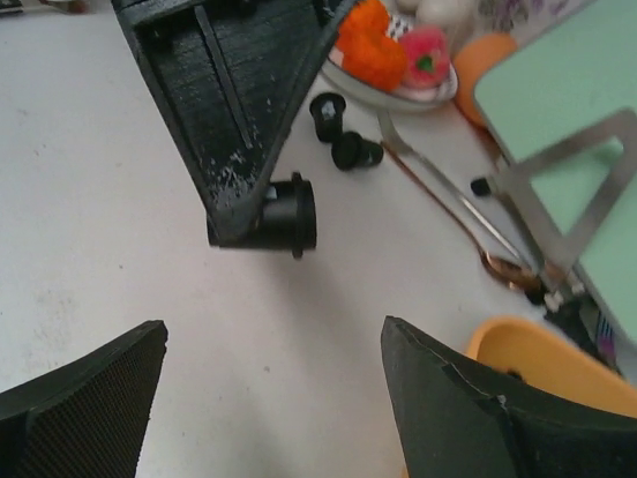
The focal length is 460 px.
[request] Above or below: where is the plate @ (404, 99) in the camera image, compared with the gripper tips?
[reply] above
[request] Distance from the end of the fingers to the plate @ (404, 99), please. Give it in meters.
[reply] 0.418 meters
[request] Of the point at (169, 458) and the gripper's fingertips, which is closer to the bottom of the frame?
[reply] the point at (169, 458)
